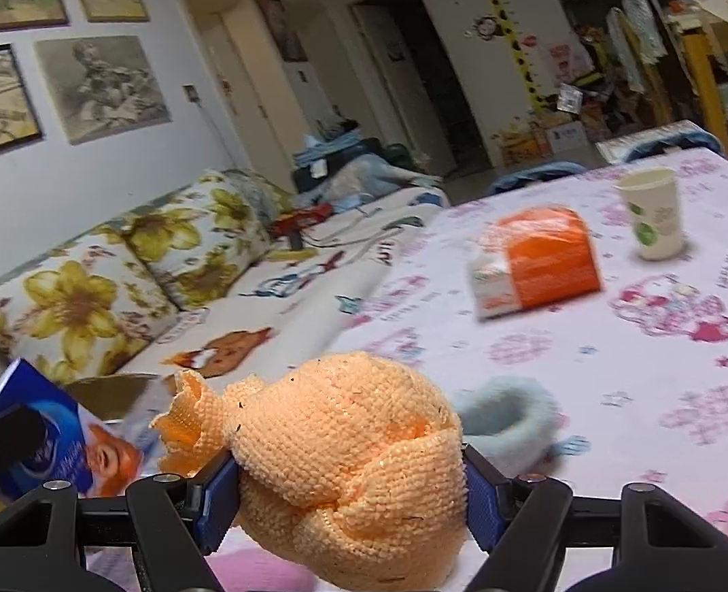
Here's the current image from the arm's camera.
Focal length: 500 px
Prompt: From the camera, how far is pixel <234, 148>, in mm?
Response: ~2241 millimeters

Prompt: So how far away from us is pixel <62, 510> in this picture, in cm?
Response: ~6.8 centimeters

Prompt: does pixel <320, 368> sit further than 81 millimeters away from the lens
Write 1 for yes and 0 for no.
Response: 1

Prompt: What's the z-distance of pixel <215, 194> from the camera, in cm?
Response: ~157.7 centimeters

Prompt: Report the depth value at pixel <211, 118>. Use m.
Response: ~2.136 meters

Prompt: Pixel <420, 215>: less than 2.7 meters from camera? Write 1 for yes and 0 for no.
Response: 1

